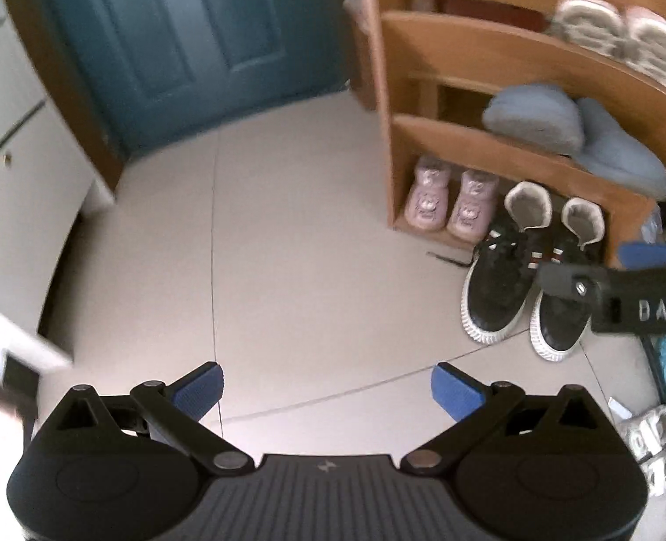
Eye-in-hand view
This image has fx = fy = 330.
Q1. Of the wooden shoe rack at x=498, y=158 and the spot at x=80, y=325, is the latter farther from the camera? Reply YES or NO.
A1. YES.

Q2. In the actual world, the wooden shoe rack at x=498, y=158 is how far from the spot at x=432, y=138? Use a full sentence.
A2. As the crow flies, the wooden shoe rack at x=498, y=158 to the spot at x=432, y=138 is 0.104 m.

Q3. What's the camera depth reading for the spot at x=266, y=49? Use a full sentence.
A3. From where the picture was taken, the spot at x=266, y=49 is about 0.878 m away.

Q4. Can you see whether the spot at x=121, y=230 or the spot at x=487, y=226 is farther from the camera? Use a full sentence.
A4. Comparing the spot at x=487, y=226 and the spot at x=121, y=230, the more distant object is the spot at x=121, y=230.

